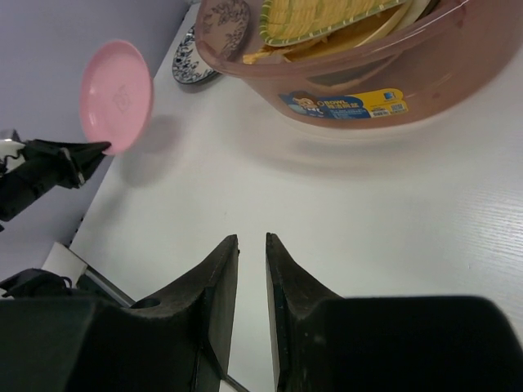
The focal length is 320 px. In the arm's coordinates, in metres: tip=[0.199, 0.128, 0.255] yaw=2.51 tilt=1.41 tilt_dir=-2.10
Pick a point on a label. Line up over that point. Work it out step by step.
Label: pixel (386, 102)
Spot straight below the gripper: (388, 312)
Offset right in the picture ~ 0.055 m
Offset up in the picture ~ 0.188 m
Picture right, in the arm's axes = (cos(yaw), sin(yaw)) = (cos(2.51), sin(2.51)) = (-0.807, 0.590)
Picture up, in the arm's axes = (-sin(yaw), cos(yaw)) = (-0.590, -0.807)
Move = offset right * picture right + offset up * picture up = 0.055 * (-0.807, 0.590) + 0.188 * (-0.590, -0.807) = (-0.155, -0.119) m
Target = tip + move = (0.199, 0.128) + (-0.155, -0.119) = (0.044, 0.009) m
Distance to move = sqrt((-0.155)**2 + (-0.119)**2) = 0.195 m
Lined up already (within 0.02 m)? 0.195 >= 0.02, so no
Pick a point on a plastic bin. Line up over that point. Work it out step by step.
Plastic bin: pixel (402, 77)
Spot straight below the gripper: (388, 312)
Offset right in the picture ~ 0.076 m
Offset up in the picture ~ 0.179 m
Picture right, in the arm's axes = (cos(yaw), sin(yaw)) = (cos(2.51), sin(2.51)) = (-0.807, 0.590)
Picture up, in the arm's axes = (-sin(yaw), cos(yaw)) = (-0.590, -0.807)
Move = offset right * picture right + offset up * picture up = 0.076 * (-0.807, 0.590) + 0.179 * (-0.590, -0.807) = (-0.167, -0.100) m
Target = tip + move = (0.199, 0.128) + (-0.167, -0.100) = (0.032, 0.028) m
Distance to move = sqrt((-0.167)**2 + (-0.100)**2) = 0.195 m
Lined up already (within 0.02 m)? 0.195 >= 0.02, so no
